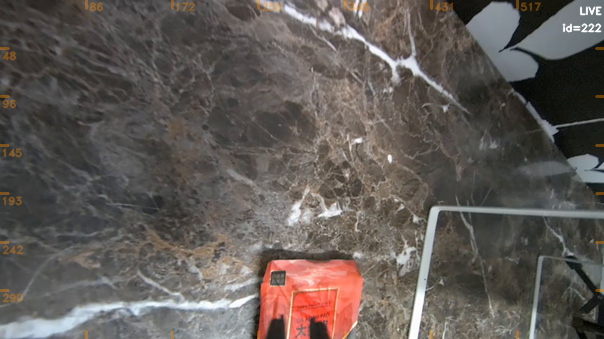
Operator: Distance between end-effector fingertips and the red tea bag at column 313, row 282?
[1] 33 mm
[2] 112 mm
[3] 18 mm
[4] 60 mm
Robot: 4
